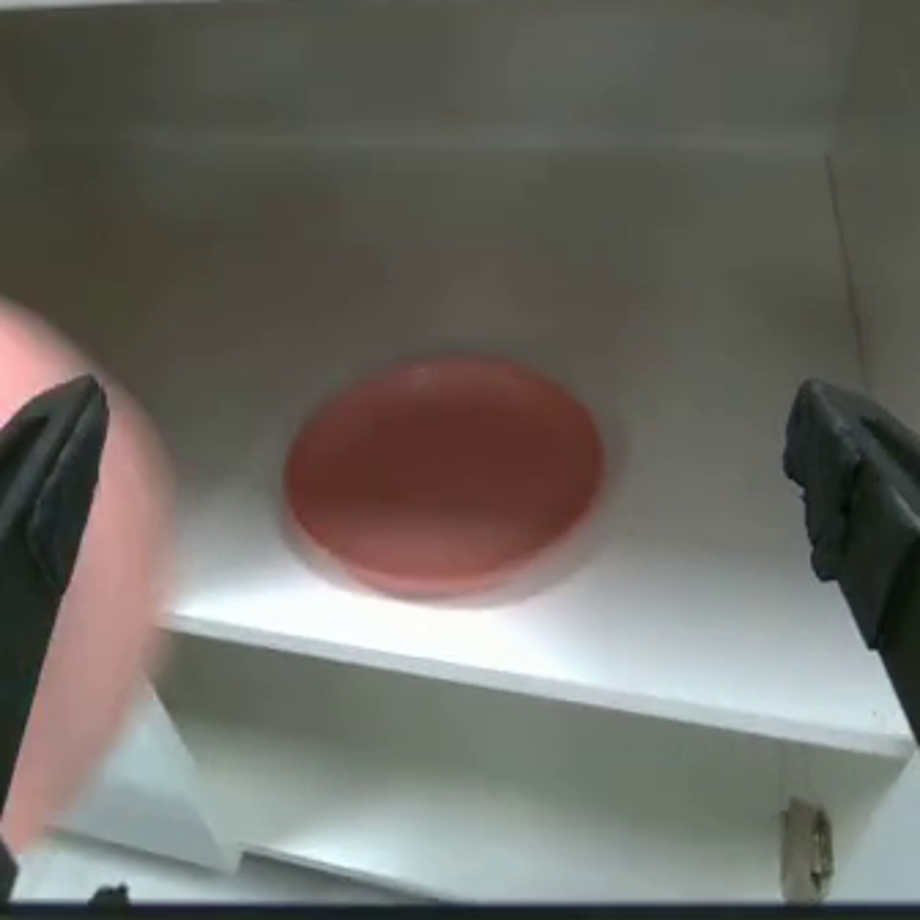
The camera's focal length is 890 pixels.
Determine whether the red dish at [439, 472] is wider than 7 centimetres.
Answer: yes
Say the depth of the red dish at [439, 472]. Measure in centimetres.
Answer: It's about 44.6 centimetres away.
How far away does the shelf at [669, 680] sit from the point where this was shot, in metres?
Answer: I'd estimate 0.366 metres.
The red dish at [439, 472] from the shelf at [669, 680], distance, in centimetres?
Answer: Around 14.6 centimetres, point to point.
